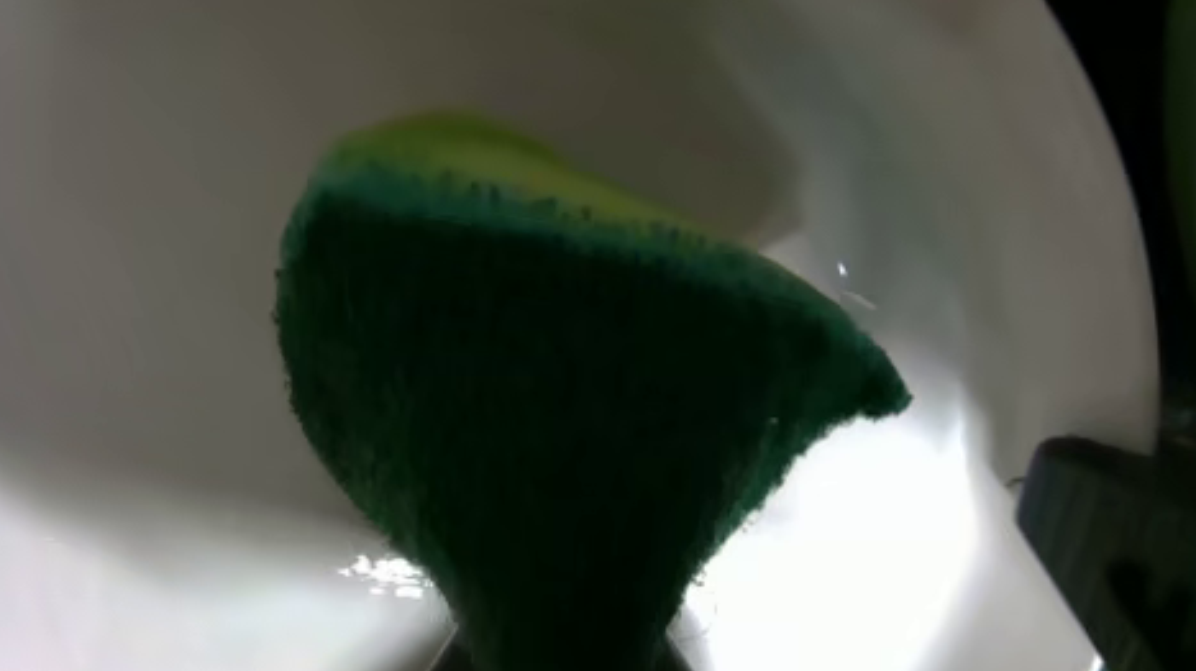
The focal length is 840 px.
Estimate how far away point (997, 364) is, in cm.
10.5
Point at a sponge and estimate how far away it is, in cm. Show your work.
Position in the image: (572, 372)
Edges: (279, 270), (702, 559)
Size in pixels = √((702 - 279)² + (559 - 270)²) = 512 px
Physical size ≈ 4.3 cm
Distance = focal length · physical size / size in pixels = 840 · 4.3 / 512 = 7.1 cm
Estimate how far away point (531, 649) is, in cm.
6.7
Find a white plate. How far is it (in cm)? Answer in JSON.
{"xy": [55, 65], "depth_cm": 8.1}
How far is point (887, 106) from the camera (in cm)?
9.4
